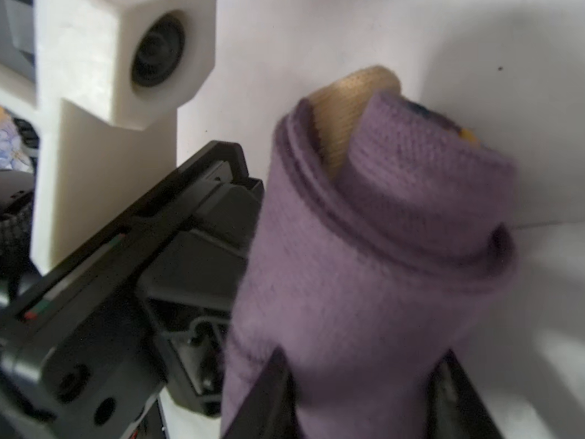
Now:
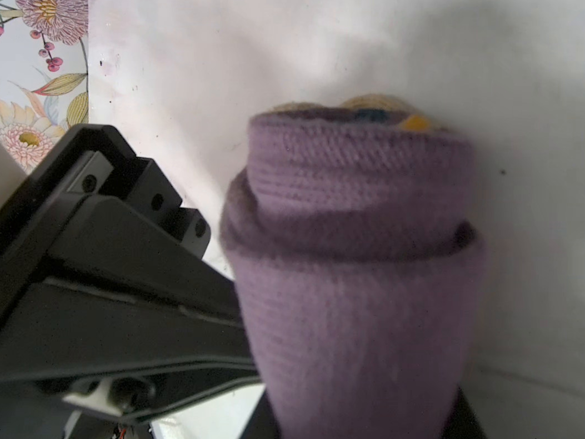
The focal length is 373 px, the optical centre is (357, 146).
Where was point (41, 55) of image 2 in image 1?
hidden
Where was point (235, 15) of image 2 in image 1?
[291, 9]
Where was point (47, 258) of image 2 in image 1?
moved
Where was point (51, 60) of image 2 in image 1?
hidden
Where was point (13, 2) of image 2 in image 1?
hidden
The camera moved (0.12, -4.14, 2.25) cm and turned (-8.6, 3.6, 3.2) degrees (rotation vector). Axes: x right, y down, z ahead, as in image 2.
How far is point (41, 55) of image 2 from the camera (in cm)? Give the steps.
Same point in image 1: hidden, so can't triangulate
Depth: about 51.0 cm
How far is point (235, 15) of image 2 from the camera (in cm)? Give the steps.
Same point in image 1: (291, 9)
Lens distortion: small, but non-square pixels can throw off triangulation
Depth: about 16.3 cm
